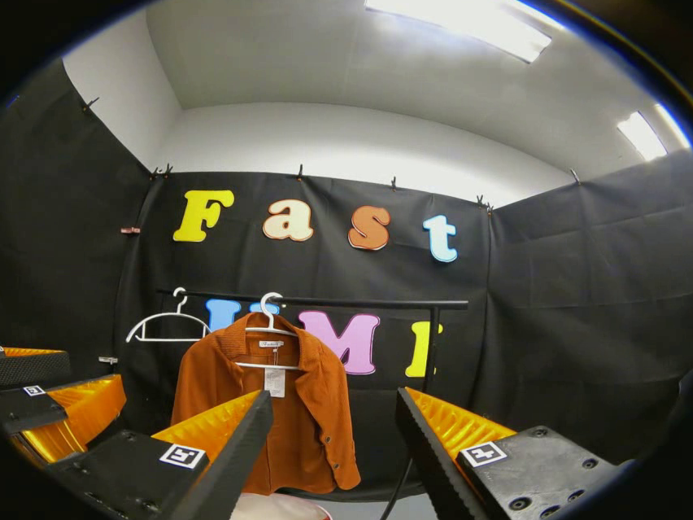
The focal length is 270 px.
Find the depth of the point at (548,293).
Around 0.92 metres
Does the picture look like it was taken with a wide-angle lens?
Yes, the view is strongly curved and the corners are dark, as with a fisheye lens.
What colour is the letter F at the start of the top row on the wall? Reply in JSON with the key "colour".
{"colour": "yellow"}
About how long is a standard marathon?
About 42.2 kilometres
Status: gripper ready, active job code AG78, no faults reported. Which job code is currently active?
The active job code is AG78.
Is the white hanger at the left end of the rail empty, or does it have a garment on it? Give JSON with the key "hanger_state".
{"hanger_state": "empty"}
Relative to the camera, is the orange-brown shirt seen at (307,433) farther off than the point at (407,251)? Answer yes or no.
No
